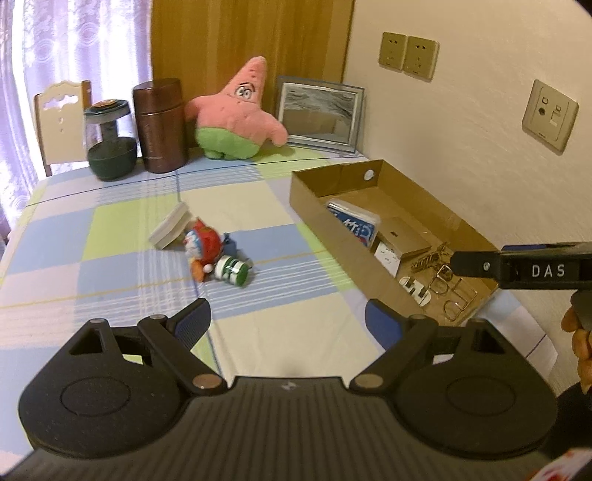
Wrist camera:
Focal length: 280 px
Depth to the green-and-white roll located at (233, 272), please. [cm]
~32.6 centimetres.

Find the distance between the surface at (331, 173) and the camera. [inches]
~19.0 inches.

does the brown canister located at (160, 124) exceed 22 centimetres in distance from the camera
Yes.

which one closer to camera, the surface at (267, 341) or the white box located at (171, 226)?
The surface at (267, 341).

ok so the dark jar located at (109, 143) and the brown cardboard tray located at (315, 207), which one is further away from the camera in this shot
The dark jar.

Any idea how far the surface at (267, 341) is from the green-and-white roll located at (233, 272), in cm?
~9.2 centimetres.

